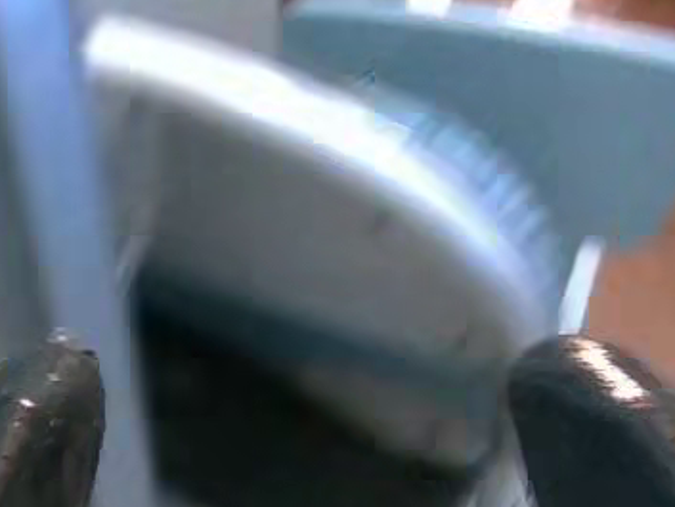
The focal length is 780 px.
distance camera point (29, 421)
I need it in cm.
7.0 centimeters
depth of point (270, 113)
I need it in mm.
293 millimeters
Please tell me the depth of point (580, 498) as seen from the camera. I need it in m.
0.084 meters
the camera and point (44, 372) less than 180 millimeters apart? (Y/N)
Y
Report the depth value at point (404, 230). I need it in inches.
12.4 inches
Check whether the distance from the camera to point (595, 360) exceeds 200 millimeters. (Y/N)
N
